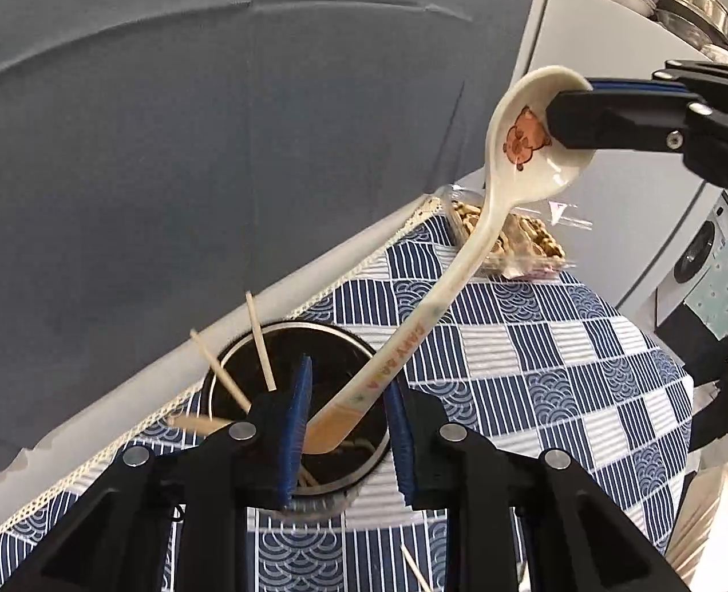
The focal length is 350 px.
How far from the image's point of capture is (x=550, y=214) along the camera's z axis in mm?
400

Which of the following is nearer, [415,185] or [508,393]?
[508,393]

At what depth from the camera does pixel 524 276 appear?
0.483 meters

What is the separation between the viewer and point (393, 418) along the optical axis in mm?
95

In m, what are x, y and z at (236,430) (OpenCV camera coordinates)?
(-0.031, 0.033, 0.078)

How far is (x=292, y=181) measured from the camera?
318mm

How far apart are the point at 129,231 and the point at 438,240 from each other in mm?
424

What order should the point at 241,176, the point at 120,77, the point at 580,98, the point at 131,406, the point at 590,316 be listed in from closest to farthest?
1. the point at 580,98
2. the point at 120,77
3. the point at 241,176
4. the point at 131,406
5. the point at 590,316

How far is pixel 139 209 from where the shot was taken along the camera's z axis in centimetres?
20.7

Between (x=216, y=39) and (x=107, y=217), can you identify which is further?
(x=107, y=217)

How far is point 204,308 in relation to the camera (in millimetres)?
334

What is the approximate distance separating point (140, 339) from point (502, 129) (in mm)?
330

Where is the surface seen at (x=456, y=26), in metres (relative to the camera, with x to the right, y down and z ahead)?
(0.121, -0.333, 0.333)

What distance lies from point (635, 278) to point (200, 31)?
91.7cm

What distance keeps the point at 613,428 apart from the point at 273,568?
16.79 inches

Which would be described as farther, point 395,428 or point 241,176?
point 241,176

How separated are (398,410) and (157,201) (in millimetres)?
222

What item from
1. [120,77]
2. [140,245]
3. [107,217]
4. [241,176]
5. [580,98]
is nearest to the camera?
[580,98]

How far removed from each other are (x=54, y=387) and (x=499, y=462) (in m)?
0.345

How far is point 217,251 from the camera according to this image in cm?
29.9

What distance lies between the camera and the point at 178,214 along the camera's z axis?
23.8 cm

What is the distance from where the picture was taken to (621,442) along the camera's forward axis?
0.341 metres

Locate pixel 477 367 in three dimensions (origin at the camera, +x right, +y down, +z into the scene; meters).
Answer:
(0.133, 0.084, 0.392)
